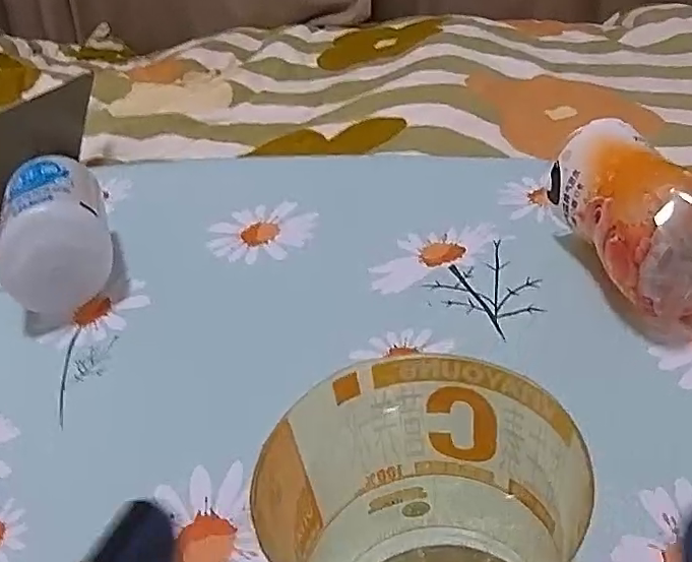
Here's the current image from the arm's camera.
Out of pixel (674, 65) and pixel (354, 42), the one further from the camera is pixel (354, 42).
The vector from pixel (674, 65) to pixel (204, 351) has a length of 107.9 centimeters.
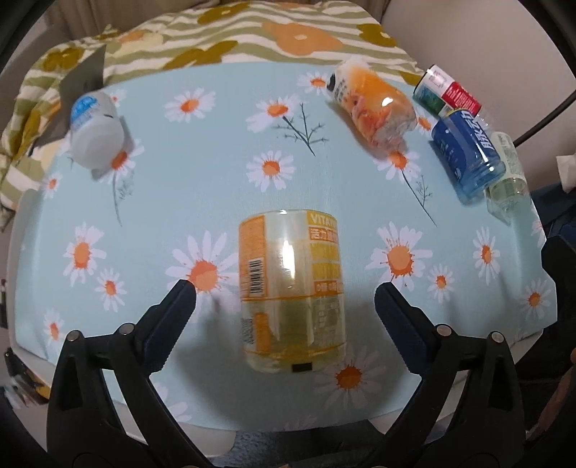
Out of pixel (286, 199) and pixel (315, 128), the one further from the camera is pixel (315, 128).
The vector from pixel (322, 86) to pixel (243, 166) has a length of 14.7 centimeters.
